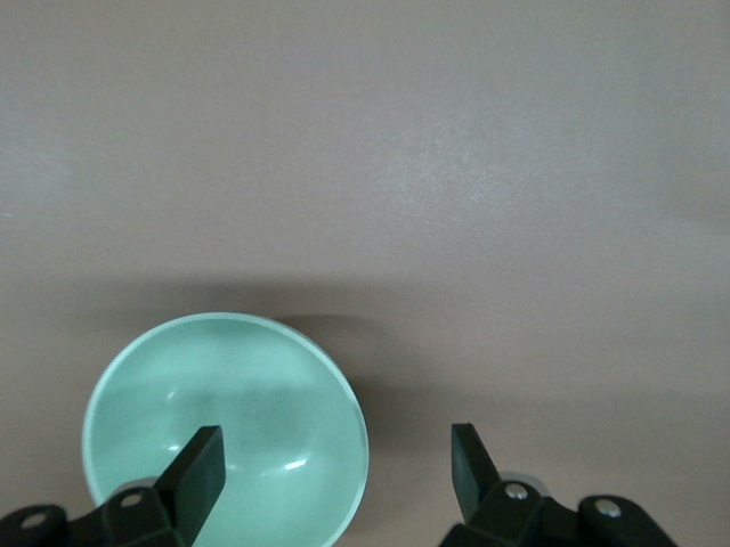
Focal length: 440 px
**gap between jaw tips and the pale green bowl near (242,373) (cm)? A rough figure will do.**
10 centimeters

